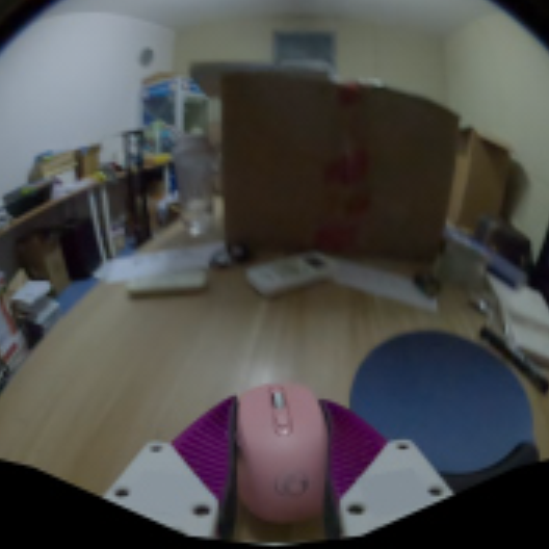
How far into the scene is point 322,304, counting from the camera?
=> 35.0 centimeters
Where along the depth axis is point 294,388, counting from the camera?
=> 13.9 centimeters
Which is the far one, point 126,216 or point 372,497?
=> Point 126,216
camera to point 506,294 distance pls
=> 35.6 centimeters
Tell me the distance from the viewpoint to point 463,254.
=> 41.0 centimeters
